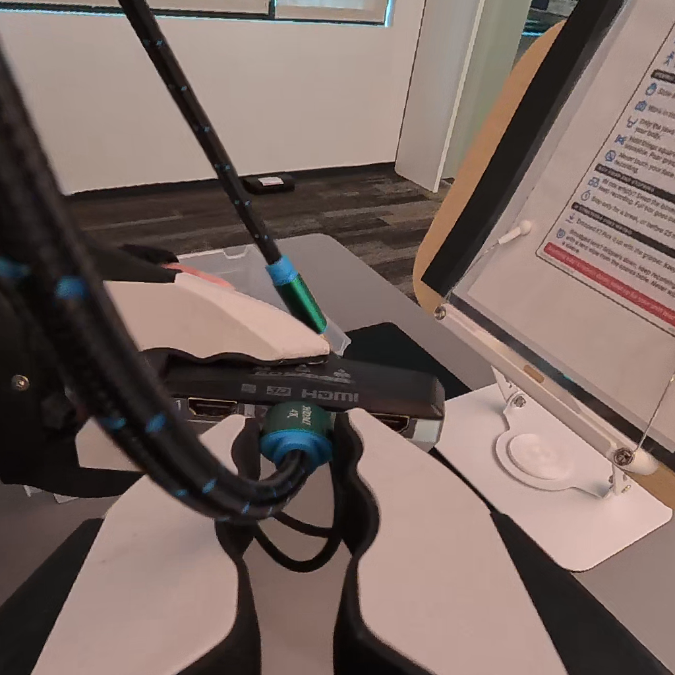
From the viewpoint of this photo, the HDMI switch at pixel (309, 392) is 16 cm away.
From the viewpoint of this photo, the point at (78, 479) is 19 cm away.
From the viewpoint of this photo, the point at (37, 361) is 18 cm away.
From the viewpoint of this photo, the point at (240, 57) is 301 cm away.
From the viewpoint of this photo, the point at (229, 18) is 292 cm away.
From the viewpoint of this photo, the point at (290, 198) is 323 cm away.
